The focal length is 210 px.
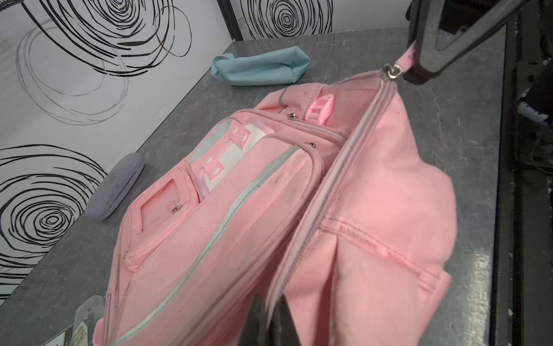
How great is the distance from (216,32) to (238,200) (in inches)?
29.77

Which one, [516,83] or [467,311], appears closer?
[467,311]

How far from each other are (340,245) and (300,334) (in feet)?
0.130

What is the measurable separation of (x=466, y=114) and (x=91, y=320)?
66.1 centimetres

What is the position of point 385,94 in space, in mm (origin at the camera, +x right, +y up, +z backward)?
(68, 46, -140)

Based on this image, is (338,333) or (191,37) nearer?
(338,333)

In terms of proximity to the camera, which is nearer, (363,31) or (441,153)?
(441,153)

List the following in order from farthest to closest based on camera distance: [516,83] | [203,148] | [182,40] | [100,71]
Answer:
[182,40]
[100,71]
[516,83]
[203,148]

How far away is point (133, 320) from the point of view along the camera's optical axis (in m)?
0.174

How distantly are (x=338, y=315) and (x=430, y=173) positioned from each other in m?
0.108

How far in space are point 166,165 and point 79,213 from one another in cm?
26.3

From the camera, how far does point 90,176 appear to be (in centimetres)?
52.0

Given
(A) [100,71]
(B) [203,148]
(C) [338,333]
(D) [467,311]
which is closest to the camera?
(C) [338,333]

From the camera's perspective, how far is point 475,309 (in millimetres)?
222

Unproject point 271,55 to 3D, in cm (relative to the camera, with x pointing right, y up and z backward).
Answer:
(-1.4, 25.3, -50.2)

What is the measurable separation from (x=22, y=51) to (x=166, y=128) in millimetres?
279

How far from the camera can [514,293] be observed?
22.2 cm

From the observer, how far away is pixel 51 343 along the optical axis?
314mm

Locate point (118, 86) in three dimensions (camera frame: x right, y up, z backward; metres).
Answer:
(-0.405, 0.207, -0.539)

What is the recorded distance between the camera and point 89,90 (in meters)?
0.492

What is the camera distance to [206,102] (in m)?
0.595

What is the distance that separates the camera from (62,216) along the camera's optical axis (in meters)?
0.487

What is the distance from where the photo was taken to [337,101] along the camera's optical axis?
0.712 feet
